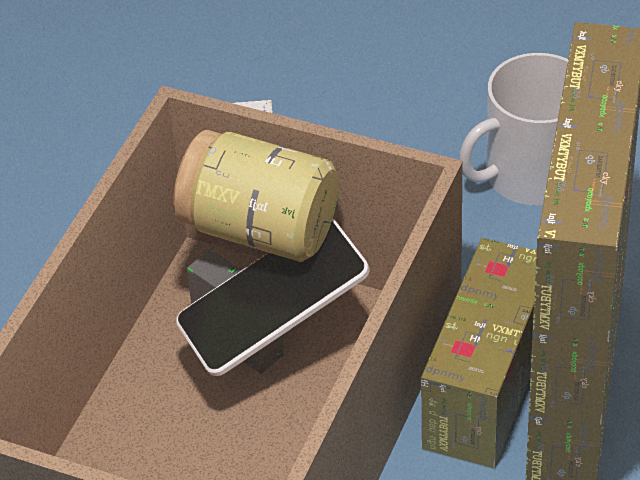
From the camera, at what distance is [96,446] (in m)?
1.664

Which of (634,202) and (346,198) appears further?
(634,202)

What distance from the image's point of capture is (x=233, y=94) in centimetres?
194.2

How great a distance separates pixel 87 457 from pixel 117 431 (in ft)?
0.111

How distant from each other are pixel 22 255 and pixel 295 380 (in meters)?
0.283

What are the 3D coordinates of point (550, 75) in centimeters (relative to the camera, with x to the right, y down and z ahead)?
(20.2, -14.4, 182.7)

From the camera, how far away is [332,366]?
171.0 cm

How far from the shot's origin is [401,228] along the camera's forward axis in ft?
5.569

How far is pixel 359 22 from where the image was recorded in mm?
2003

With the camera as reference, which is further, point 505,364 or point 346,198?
point 346,198

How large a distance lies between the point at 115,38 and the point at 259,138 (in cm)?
36.7

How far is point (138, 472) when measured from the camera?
5.395 feet

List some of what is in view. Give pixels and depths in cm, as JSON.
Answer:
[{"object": "jar", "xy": [256, 194], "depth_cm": 159.8}, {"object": "box", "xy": [481, 357], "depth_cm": 159.5}]

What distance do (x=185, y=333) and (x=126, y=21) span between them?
1.550 feet

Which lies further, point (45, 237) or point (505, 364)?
point (45, 237)

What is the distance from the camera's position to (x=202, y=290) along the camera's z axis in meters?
1.692

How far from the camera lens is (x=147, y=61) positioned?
1978 millimetres

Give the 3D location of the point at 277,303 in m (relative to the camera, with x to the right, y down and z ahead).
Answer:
(-0.033, 0.050, 1.640)
